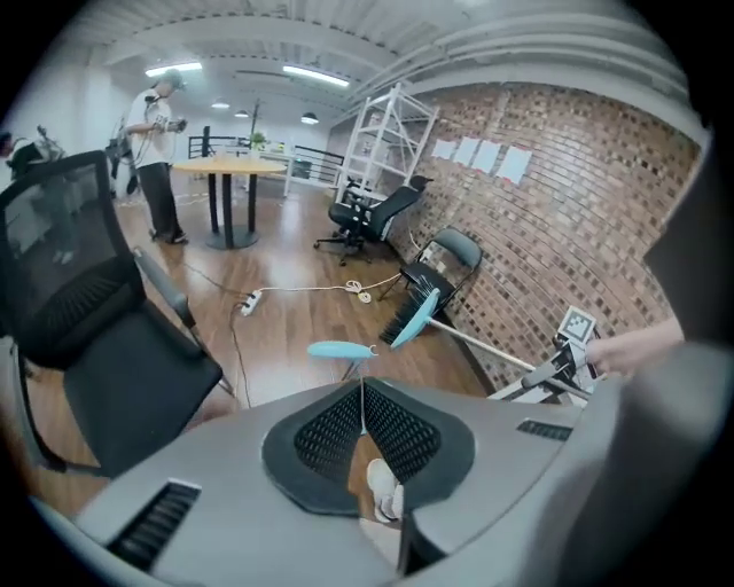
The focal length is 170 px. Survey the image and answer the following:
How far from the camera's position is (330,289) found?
1486 millimetres

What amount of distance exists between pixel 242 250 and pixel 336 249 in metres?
1.030

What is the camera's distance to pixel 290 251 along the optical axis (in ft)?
5.552

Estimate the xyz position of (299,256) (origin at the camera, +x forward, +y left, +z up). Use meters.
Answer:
(1.688, 0.661, 0.340)

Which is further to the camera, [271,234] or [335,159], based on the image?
[335,159]

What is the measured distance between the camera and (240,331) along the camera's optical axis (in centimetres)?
90.3

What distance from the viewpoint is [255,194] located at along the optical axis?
149.1 centimetres

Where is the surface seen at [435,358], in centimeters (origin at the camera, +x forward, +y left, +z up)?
(129.2, -57.1, -55.9)

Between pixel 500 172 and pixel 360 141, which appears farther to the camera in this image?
pixel 360 141

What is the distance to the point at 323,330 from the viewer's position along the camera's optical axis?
114.7 centimetres

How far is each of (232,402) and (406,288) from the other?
1792mm

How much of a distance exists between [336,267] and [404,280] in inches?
32.22

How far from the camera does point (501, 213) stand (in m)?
1.202

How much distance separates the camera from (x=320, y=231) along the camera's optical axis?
2.291m

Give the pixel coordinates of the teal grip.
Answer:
(341, 351)

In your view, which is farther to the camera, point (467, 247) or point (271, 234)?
point (271, 234)

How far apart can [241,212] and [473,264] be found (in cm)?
284.5

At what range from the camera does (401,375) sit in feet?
3.552
